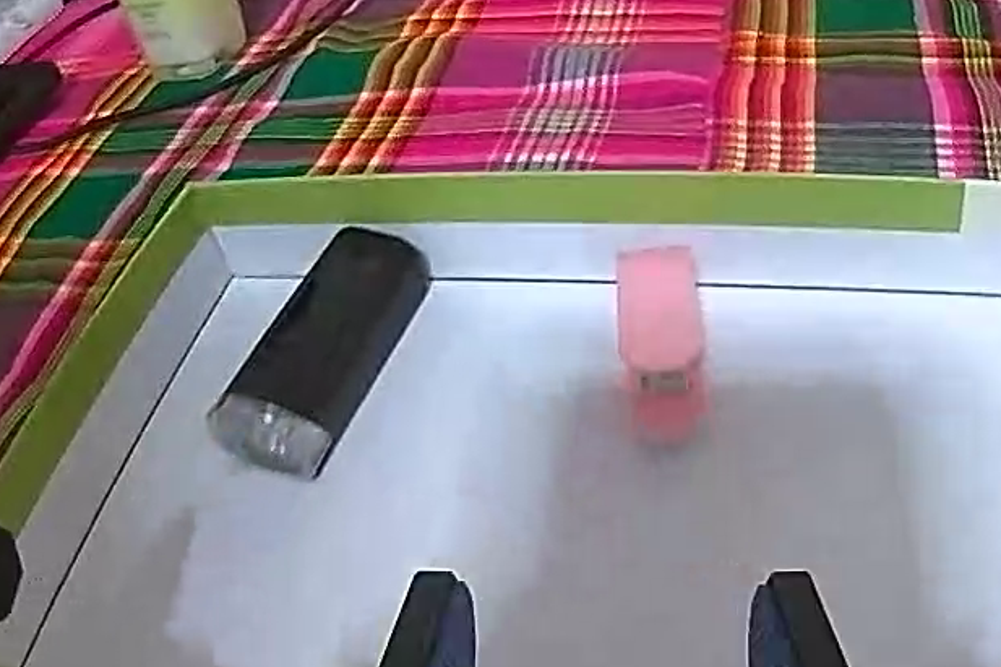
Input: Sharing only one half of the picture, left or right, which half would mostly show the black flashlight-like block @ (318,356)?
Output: left
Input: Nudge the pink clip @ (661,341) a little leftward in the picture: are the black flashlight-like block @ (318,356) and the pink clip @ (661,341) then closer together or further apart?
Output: closer together
